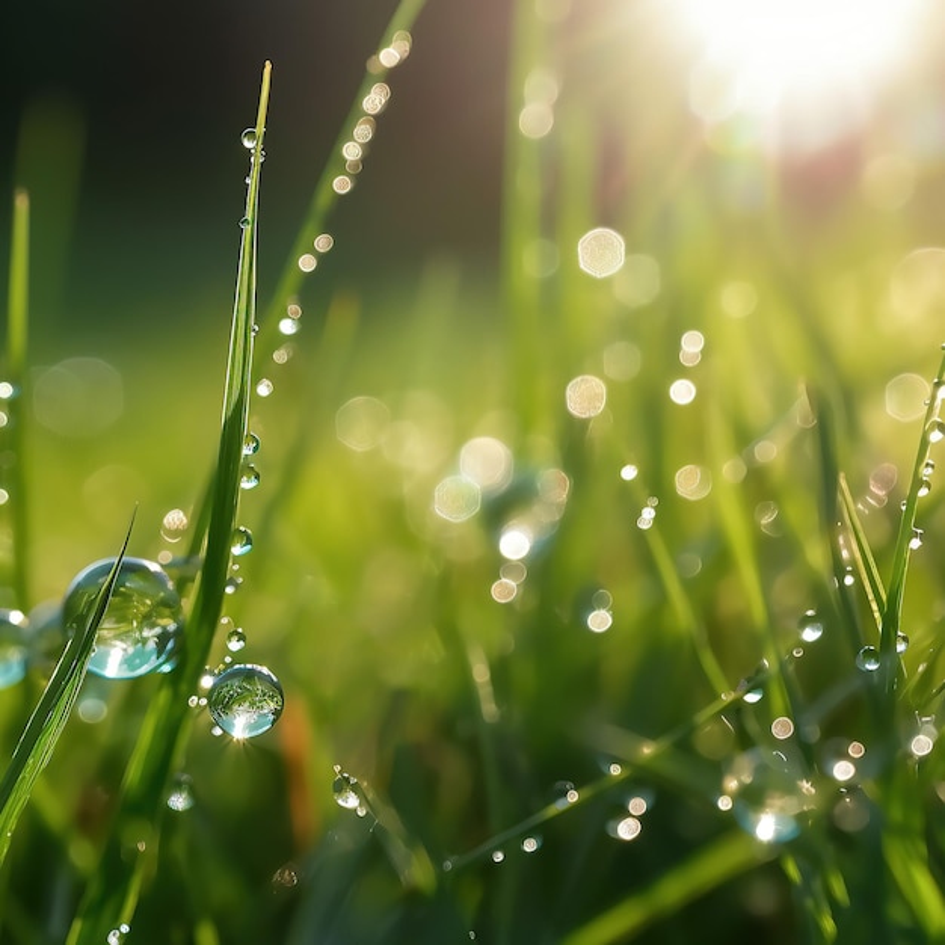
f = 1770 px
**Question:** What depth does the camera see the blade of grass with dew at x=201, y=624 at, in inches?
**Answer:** 3.4 in

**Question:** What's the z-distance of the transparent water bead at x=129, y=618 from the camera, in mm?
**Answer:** 93 mm

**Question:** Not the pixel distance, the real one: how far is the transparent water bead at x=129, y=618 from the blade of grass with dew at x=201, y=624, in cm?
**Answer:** 0.8 cm

